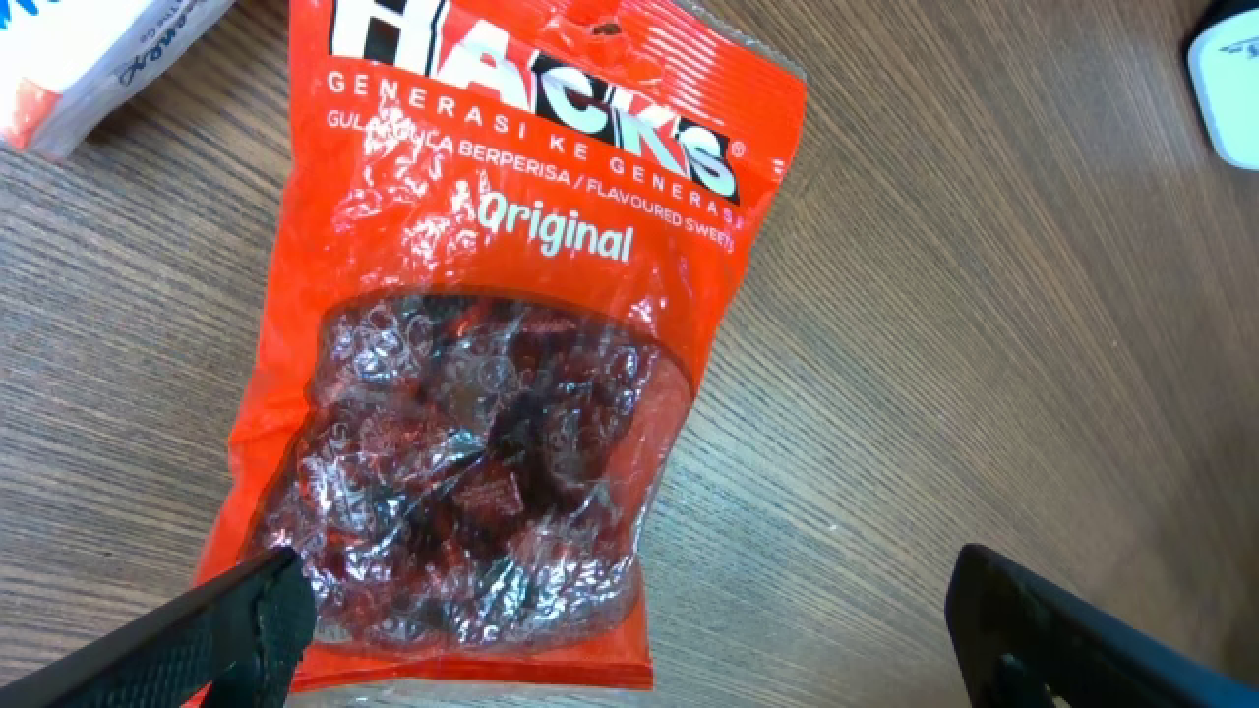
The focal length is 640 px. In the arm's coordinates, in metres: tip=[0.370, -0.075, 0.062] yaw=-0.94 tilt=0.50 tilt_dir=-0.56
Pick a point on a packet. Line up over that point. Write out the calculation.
Packet: at (85, 48)
Where the gripper would land: (543, 481)
Offset right in the image ≈ -0.061 m
Offset up in the image ≈ 0.074 m
Image right, in the arm's axes = (cos(yaw), sin(yaw)) = (cos(-0.94), sin(-0.94)) = (0.590, -0.808)
Image up, in the arm's axes = (-sin(yaw), cos(yaw)) = (0.808, 0.590)
Move = offset right × image right + offset up × image up = -0.061 × (0.590, -0.808) + 0.074 × (0.808, 0.590) = (0.024, 0.093) m
Target = tip + move = (0.370, -0.075) + (0.024, 0.093) = (0.394, 0.018) m
Length of the move = √(0.024² + 0.093²) = 0.096 m
Lined up before the move (within 0.02 m)? 0.096 ≥ 0.02, so no
